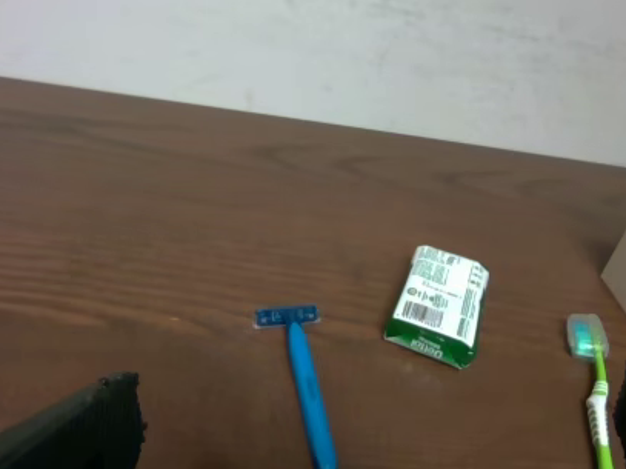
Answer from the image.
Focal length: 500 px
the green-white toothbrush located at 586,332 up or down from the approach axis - down
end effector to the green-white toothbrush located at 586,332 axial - 0.212m
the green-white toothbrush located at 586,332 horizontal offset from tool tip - right: 0.154m
